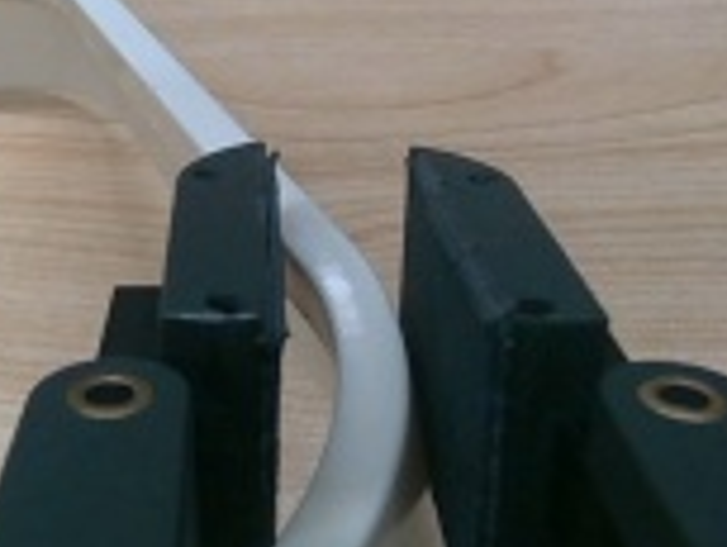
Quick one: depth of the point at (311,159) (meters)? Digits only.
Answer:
0.20
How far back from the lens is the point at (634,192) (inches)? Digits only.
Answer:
8
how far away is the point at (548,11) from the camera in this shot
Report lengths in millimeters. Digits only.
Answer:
225
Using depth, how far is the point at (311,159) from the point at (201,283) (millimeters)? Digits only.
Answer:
123
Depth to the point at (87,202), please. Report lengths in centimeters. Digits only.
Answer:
20
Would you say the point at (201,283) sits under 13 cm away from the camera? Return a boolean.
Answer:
true
